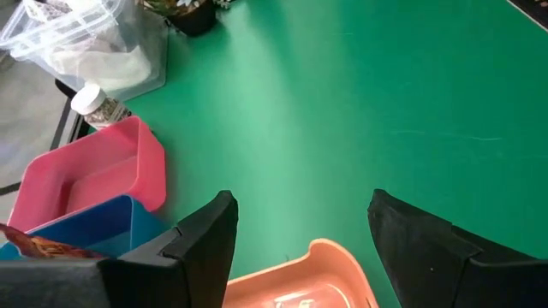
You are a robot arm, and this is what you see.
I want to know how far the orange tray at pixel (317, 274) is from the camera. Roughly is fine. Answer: It's 26 centimetres away.
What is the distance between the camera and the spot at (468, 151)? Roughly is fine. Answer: About 30 centimetres from the camera.
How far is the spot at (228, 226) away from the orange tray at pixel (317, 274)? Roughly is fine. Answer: About 20 centimetres, straight-line.
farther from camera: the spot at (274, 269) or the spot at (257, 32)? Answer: My answer is the spot at (257, 32).
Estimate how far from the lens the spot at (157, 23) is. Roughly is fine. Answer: Roughly 57 centimetres from the viewpoint.
